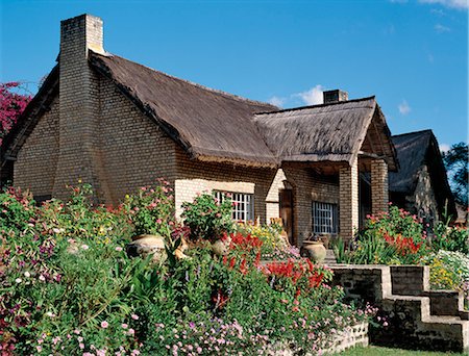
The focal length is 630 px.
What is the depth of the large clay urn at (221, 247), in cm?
999.2
